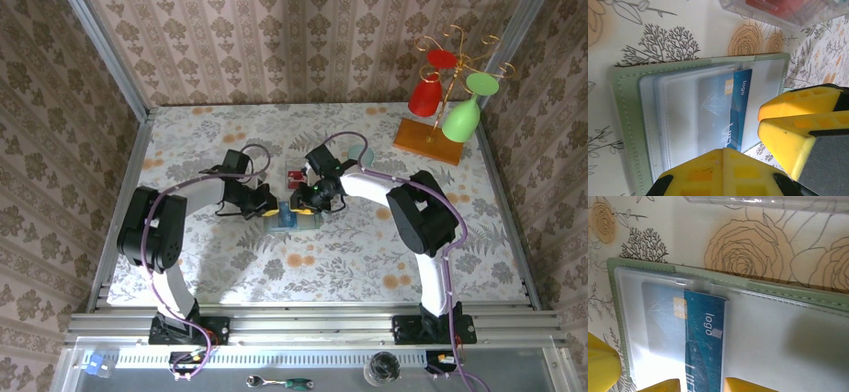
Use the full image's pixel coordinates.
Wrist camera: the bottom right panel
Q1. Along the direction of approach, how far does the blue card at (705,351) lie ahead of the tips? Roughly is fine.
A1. About 0.02 m along the axis.

